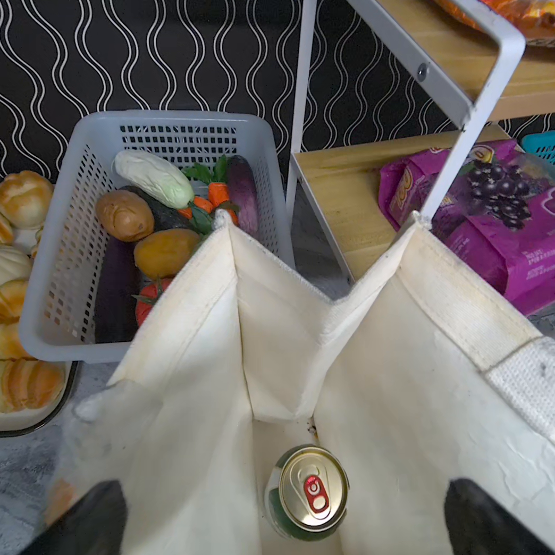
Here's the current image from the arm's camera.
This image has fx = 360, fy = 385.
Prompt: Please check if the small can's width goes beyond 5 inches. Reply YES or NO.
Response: NO

